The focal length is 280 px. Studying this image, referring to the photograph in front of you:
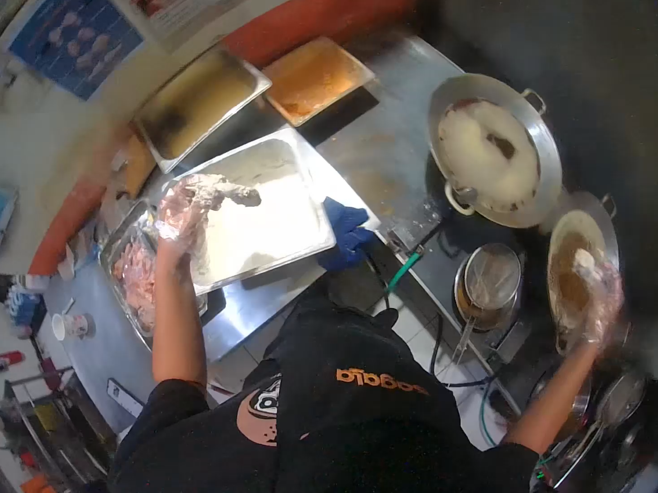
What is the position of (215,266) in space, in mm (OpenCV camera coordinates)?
(-273, 48, 622)

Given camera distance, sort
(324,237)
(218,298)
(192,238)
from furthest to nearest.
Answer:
(218,298) > (324,237) > (192,238)

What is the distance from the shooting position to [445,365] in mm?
1383

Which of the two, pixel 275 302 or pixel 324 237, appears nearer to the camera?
pixel 324 237

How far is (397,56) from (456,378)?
5.335 ft

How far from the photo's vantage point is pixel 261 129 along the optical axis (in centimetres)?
64.3

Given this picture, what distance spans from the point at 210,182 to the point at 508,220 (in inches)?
28.94

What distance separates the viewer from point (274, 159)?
0.607 m

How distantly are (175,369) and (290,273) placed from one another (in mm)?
360

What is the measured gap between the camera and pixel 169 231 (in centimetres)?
30.9

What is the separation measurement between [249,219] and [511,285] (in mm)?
819

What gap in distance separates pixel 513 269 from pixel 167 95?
1191 mm

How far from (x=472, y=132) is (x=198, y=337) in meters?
0.847

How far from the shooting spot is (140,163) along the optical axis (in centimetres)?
63.6

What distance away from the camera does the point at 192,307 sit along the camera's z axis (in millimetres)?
385

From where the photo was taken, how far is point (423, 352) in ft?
4.653

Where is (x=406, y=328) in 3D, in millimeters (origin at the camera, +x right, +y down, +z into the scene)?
(427, 448, 1421)

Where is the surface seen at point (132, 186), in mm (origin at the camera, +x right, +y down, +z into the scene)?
(-579, -177, 649)

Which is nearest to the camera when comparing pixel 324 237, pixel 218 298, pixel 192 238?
pixel 192 238

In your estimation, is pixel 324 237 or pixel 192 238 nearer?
pixel 192 238

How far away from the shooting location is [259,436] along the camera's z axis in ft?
0.617

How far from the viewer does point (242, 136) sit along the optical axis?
0.627m
